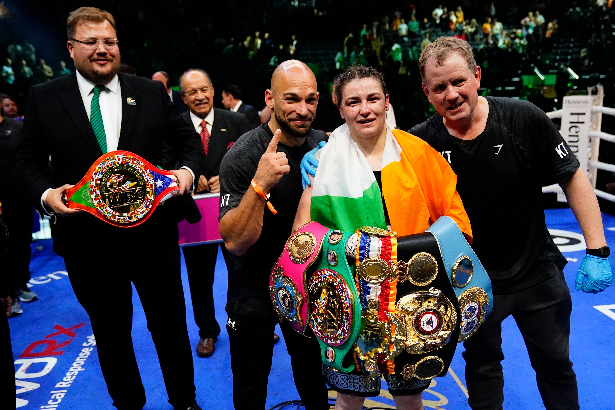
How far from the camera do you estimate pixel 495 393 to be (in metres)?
1.69

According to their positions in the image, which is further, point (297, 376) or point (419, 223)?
point (297, 376)

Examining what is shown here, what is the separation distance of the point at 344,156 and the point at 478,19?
28.5ft

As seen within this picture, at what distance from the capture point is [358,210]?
1.42 metres

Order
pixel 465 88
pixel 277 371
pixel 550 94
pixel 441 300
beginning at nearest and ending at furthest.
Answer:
pixel 441 300, pixel 465 88, pixel 277 371, pixel 550 94

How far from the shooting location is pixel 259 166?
1479mm

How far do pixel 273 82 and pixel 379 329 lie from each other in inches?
36.1

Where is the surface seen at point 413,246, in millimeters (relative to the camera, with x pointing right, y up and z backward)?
(289, -114, -1299)

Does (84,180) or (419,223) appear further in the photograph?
(84,180)

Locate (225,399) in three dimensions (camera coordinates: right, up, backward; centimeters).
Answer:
(-40, -94, -231)

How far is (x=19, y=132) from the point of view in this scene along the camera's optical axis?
13.0 ft

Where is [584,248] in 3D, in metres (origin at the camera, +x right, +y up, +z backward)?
(2.35, -0.37, -4.05)

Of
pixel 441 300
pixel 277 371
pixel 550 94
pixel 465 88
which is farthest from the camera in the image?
pixel 550 94

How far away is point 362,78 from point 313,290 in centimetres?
67

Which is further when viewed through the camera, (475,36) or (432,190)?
(475,36)

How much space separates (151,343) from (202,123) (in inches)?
55.6

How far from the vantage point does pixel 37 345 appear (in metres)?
3.00

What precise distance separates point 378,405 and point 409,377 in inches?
36.4

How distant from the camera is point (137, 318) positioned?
335 cm

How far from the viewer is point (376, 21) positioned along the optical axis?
8.68m

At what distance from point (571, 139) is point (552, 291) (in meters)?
4.02

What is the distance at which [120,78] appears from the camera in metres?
1.99

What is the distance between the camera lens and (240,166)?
165 cm
